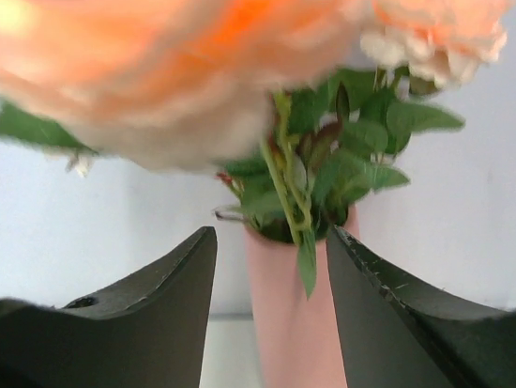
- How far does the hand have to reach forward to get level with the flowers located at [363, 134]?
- 7.9 cm
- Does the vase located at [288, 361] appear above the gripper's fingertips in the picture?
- No
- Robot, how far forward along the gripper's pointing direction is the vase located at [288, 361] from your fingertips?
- 0.9 cm
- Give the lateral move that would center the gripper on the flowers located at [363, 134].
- 5.3 cm right
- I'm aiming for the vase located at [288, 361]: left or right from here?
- Right
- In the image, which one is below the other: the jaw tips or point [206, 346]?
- Point [206, 346]
